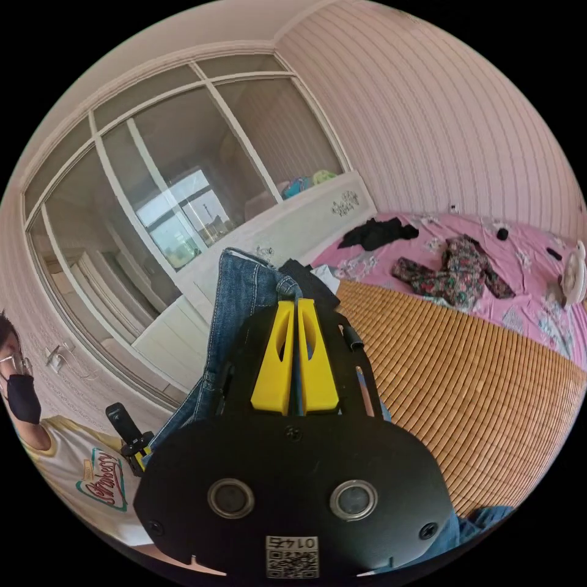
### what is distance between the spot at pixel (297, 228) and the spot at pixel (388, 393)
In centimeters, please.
123.9 centimeters

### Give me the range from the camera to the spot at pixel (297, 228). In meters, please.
1.295 meters

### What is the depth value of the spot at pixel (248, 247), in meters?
1.129 meters

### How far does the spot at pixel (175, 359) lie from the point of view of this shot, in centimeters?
114.5 centimeters

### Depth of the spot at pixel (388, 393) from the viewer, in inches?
19.2 inches

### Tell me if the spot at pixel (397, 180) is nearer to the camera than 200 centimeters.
yes

